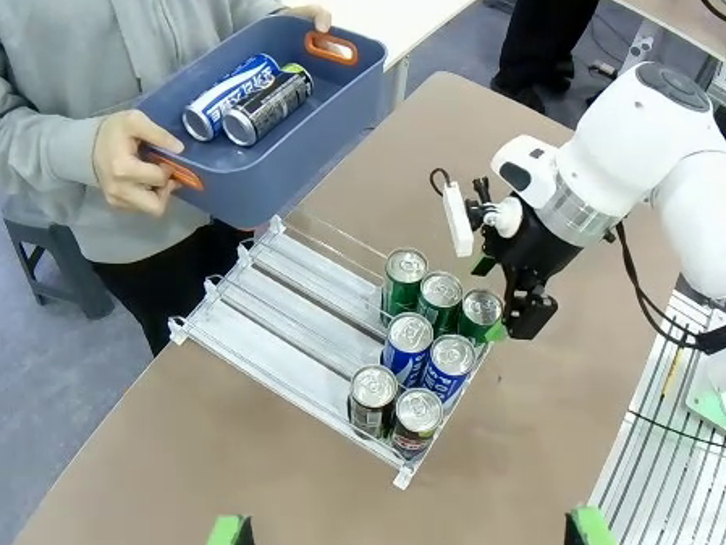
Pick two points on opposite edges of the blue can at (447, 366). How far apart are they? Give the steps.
True size ≈ 4.5 cm
Opposite edges: (431, 356), (466, 377)
Apparent size = sqrt((466 - 431)^2 + (377 - 356)^2) = 41 px
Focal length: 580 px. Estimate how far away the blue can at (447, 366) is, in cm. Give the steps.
Depth = focal length * true size / apparent size = 580 * 4.5 / 41 = 63.7 cm
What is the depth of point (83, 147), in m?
0.50
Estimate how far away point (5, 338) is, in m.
1.63
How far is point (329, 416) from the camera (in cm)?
73.3
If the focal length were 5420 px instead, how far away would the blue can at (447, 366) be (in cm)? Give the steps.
Depth = focal length * true size / apparent size = 5420 * 4.5 / 41 = 594.9 cm
